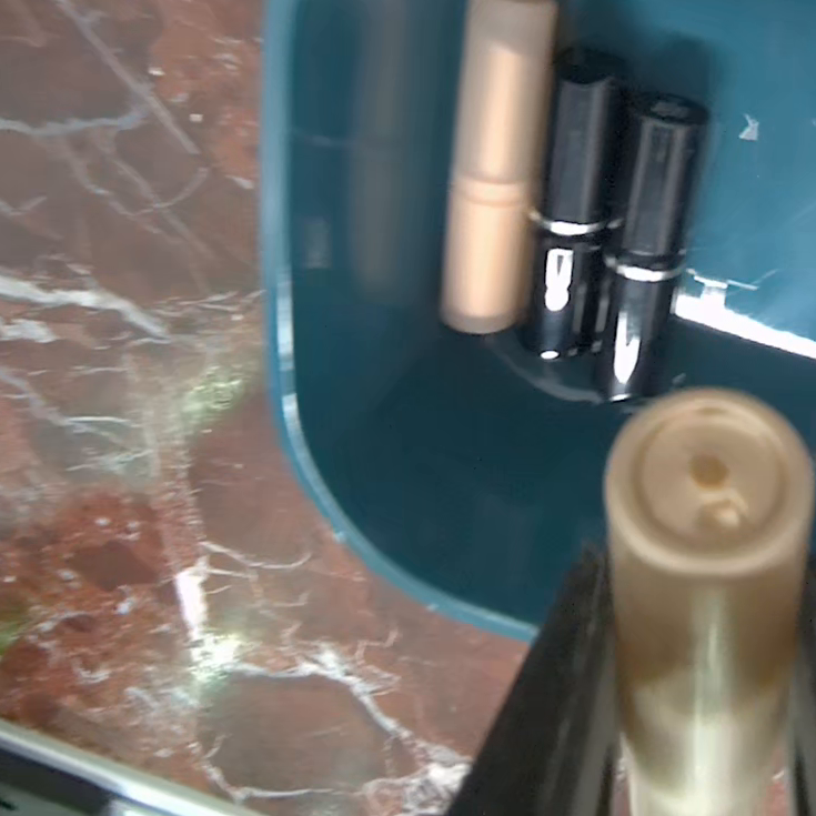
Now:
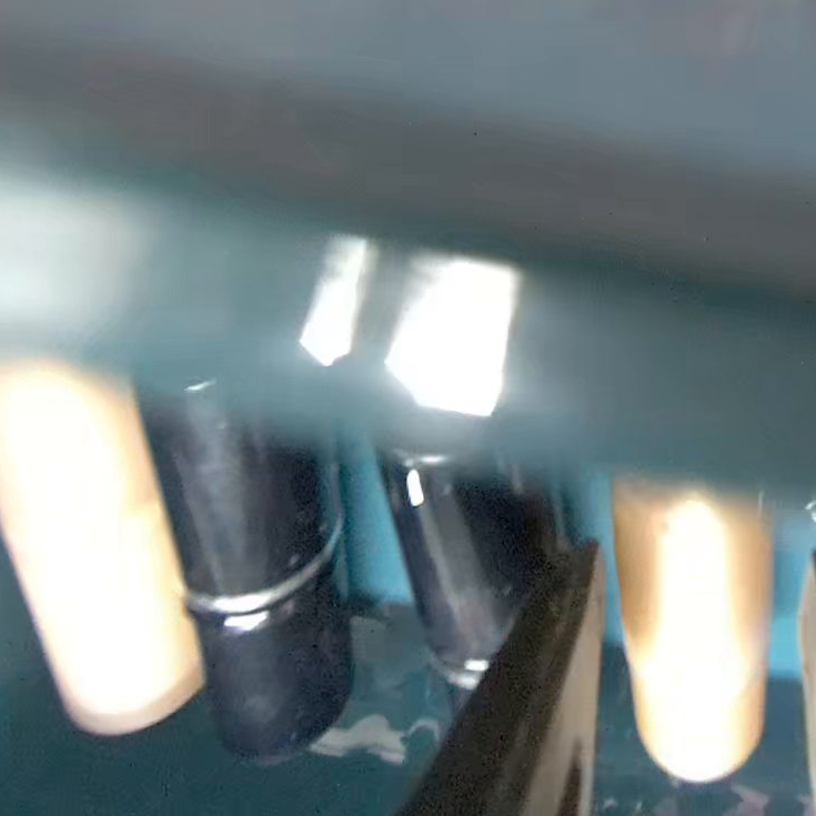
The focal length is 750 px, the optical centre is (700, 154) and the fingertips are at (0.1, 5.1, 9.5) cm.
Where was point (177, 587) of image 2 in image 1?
[532, 211]
